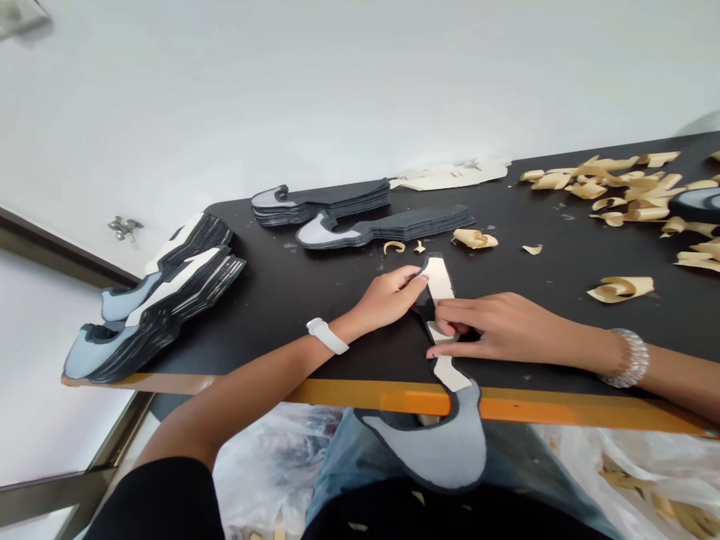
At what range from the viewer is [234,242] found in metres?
0.52

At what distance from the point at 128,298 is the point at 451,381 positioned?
1.512 ft

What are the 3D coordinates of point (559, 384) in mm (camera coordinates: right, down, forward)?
(182, 141, 252)

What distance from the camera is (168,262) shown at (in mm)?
362

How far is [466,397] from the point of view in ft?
0.80

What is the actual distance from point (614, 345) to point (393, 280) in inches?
7.51

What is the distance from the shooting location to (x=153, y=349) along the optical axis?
0.31m

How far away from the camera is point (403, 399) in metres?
0.25

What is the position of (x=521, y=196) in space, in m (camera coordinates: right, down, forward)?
(0.293, -0.181, 0.491)

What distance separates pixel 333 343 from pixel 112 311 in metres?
0.35

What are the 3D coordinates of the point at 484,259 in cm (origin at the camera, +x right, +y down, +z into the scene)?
(17.8, -2.0, 37.8)

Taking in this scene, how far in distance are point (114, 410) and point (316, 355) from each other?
1760 mm

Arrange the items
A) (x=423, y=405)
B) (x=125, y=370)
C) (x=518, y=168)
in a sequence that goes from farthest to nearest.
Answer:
1. (x=518, y=168)
2. (x=125, y=370)
3. (x=423, y=405)

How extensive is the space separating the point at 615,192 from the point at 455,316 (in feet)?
1.52

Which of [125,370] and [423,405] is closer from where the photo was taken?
[423,405]

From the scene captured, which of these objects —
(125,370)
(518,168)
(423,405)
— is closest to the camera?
(423,405)

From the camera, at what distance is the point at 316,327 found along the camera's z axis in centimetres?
24.9

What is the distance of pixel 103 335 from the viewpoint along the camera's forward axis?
0.31 metres

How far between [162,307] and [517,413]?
449 millimetres

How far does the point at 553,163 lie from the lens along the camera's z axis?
553 mm

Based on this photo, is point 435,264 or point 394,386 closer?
point 394,386

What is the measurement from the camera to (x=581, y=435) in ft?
2.22
